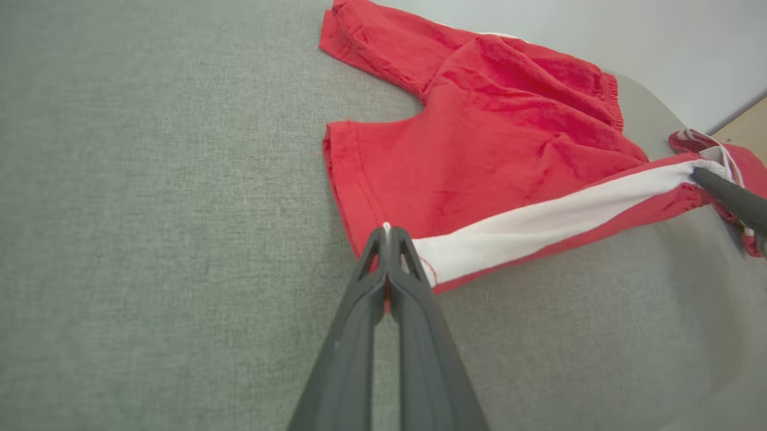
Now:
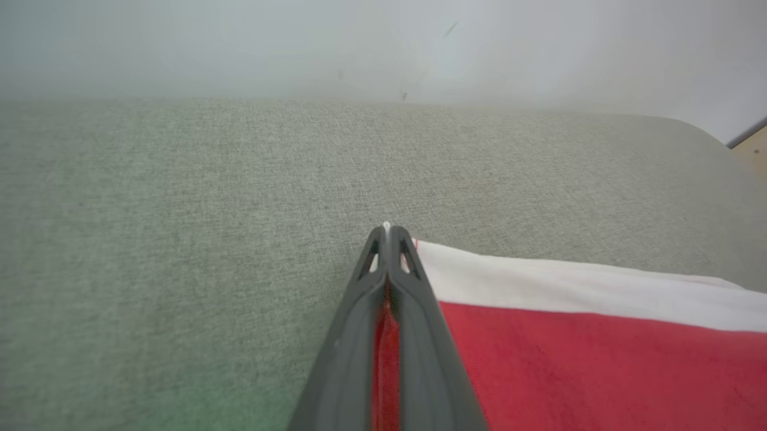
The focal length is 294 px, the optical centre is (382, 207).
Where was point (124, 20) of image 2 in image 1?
out of view
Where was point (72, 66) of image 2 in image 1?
out of view
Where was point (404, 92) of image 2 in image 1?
hidden
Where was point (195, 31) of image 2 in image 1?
out of view
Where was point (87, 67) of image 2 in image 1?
out of view
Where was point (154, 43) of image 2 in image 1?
out of view
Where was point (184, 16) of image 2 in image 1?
out of view
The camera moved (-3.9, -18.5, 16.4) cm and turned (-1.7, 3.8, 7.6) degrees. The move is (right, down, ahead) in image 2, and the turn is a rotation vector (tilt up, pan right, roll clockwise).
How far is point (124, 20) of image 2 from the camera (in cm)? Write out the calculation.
Same point in image 1: out of view, so can't triangulate
Depth by eye ≈ 19.3 cm
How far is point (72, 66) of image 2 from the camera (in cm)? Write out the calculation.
Same point in image 1: out of view, so can't triangulate
Depth by eye ≈ 20.2 cm
